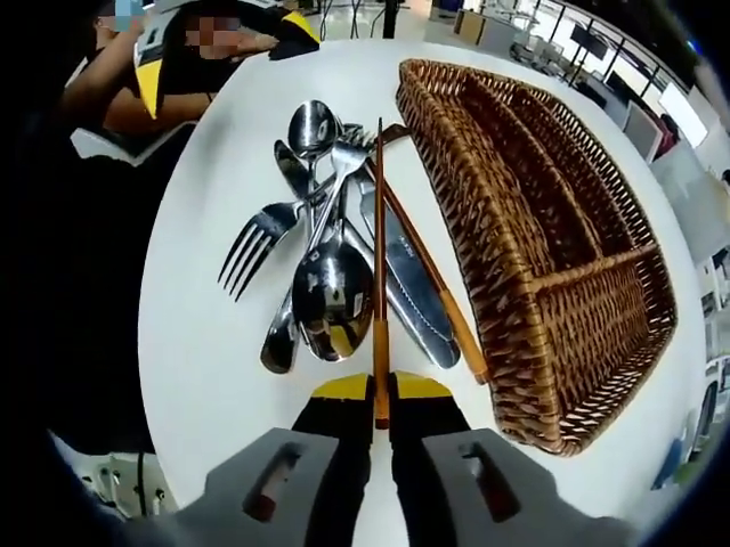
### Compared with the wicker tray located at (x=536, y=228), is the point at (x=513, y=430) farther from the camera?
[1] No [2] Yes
[1] No

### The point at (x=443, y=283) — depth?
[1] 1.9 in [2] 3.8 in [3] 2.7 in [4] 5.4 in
[4] 5.4 in

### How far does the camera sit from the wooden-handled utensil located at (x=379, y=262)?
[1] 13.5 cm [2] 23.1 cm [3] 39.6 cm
[1] 13.5 cm

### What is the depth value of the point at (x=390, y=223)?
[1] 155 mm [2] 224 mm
[1] 155 mm

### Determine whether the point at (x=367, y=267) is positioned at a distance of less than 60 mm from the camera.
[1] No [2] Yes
[1] No

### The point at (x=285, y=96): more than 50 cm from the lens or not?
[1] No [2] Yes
[1] No

